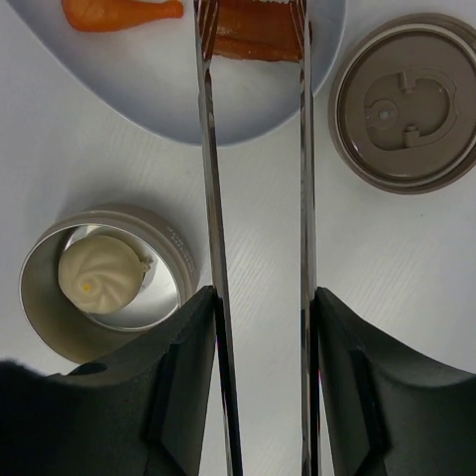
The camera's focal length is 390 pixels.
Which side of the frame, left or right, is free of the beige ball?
right
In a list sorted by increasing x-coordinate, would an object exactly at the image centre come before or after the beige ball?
after
